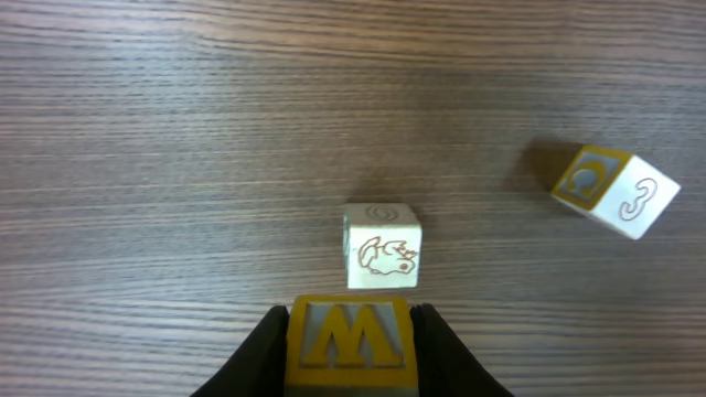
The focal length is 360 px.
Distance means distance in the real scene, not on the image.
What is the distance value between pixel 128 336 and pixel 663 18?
0.304 meters

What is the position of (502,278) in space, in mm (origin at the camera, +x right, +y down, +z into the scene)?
(82, 43, 195)

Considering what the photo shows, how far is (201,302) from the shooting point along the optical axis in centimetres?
18.5

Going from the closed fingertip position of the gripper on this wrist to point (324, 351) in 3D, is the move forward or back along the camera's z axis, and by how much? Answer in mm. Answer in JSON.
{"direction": "back", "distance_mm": 17}

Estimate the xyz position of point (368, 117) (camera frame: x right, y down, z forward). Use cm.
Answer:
(0.7, -3.8, 16.4)

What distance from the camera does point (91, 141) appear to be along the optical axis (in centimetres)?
15.7

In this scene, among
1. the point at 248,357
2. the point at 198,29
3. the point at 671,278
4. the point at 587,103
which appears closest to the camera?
the point at 248,357

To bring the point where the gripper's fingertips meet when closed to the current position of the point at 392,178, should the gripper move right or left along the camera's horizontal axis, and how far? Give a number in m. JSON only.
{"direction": "right", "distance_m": 0.020}

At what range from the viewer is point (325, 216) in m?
0.176

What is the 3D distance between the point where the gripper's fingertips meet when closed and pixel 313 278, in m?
0.093

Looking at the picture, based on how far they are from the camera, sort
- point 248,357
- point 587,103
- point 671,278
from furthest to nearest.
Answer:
point 671,278, point 587,103, point 248,357

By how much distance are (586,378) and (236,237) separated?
230 millimetres

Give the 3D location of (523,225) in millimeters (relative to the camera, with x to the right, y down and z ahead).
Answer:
(89, 14, 187)

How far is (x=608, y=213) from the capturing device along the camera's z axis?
0.504 ft

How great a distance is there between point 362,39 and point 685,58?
0.506 feet

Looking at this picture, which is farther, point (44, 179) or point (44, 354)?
point (44, 354)

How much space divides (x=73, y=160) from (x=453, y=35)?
17.8 centimetres

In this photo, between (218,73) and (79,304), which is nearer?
(218,73)

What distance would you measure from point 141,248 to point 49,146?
0.059m

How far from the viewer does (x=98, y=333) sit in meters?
0.185

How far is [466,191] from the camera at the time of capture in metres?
0.178

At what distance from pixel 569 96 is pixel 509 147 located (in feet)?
0.119

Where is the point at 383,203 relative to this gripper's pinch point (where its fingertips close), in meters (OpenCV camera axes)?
(0.015, -0.032, 0.078)

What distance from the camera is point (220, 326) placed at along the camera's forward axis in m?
0.190

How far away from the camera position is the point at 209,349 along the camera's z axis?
7.61 inches

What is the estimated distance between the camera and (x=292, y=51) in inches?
6.02

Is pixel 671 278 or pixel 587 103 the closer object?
pixel 587 103
